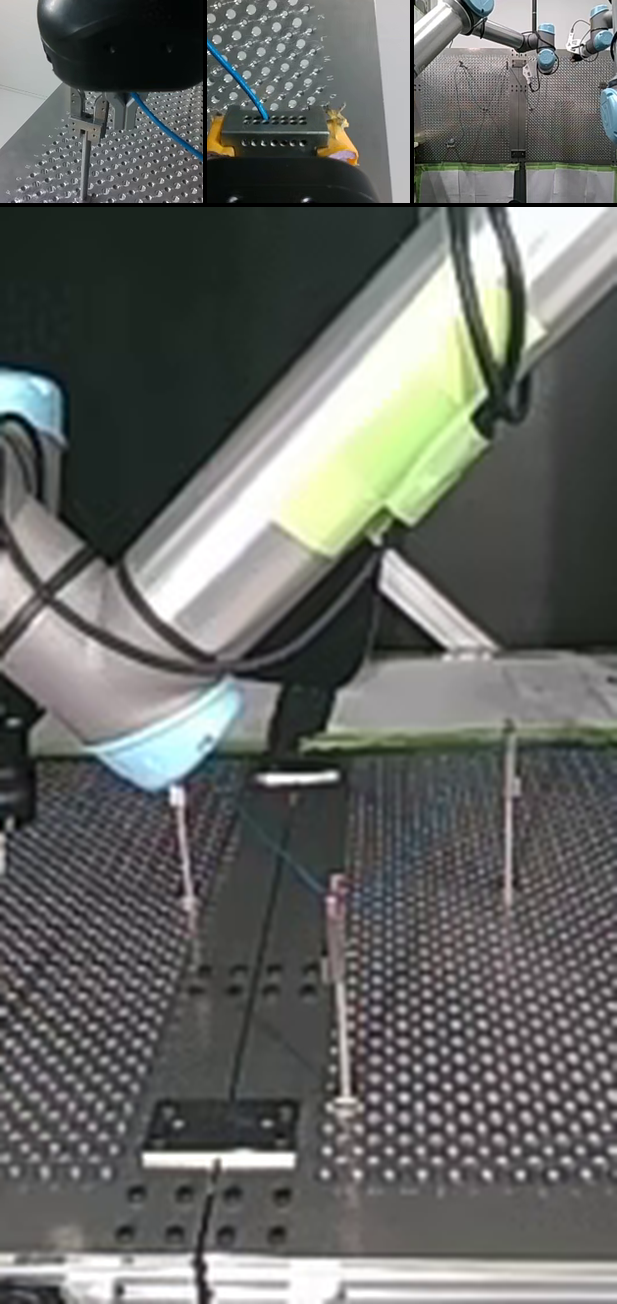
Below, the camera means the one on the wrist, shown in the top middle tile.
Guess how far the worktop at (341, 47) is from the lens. It's about 32cm away.
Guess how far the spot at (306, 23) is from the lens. It's about 31cm away.
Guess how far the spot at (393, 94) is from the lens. It's about 36cm away.
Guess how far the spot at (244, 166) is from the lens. It's about 9cm away.
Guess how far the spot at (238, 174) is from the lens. It's about 8cm away.
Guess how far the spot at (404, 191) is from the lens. It's about 40cm away.
